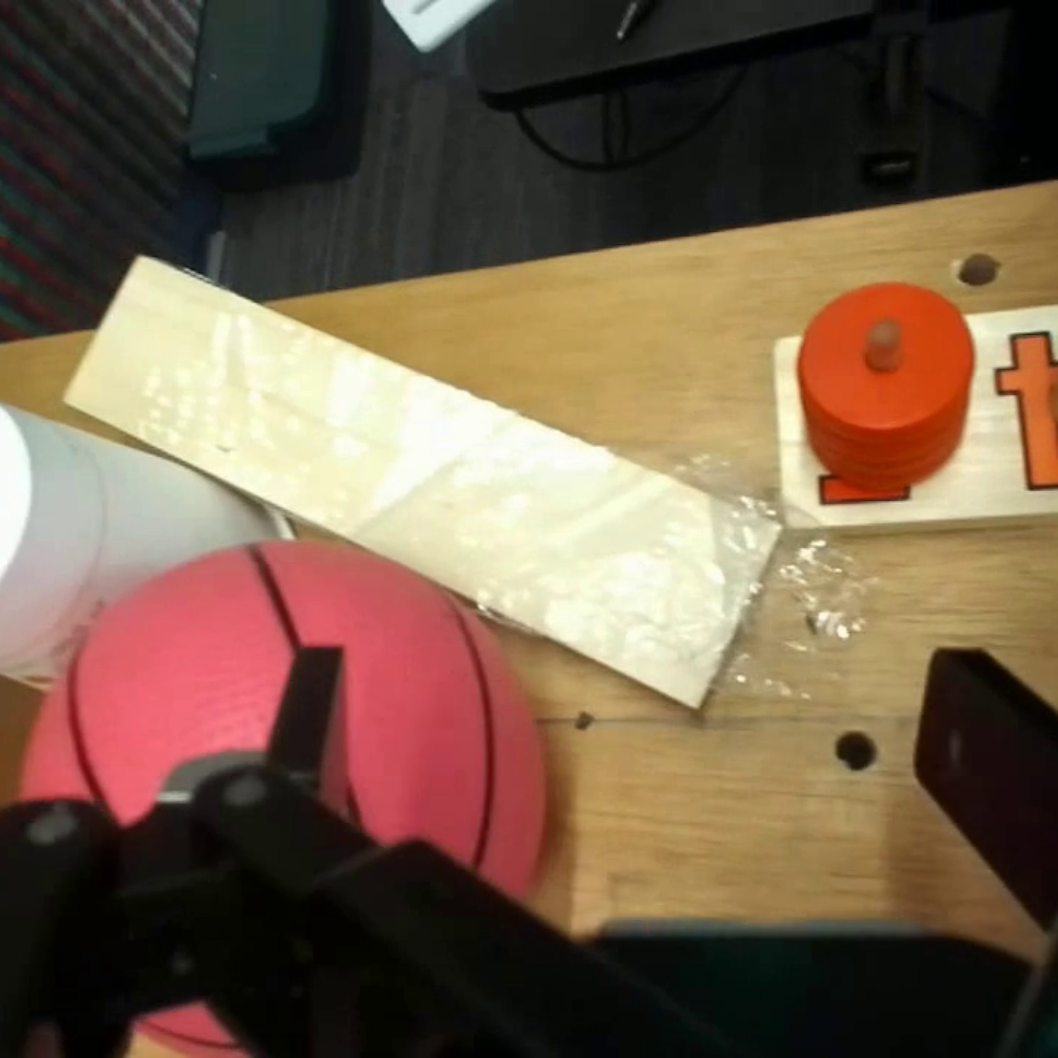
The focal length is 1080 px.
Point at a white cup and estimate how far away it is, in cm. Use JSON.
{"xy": [9, 519], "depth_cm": 24.6}
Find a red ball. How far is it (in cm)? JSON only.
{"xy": [185, 659], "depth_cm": 21.6}
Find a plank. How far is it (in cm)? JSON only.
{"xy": [589, 548], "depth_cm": 28.7}
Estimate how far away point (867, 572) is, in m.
0.28
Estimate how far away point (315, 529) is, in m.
0.34
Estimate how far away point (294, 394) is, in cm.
32.1
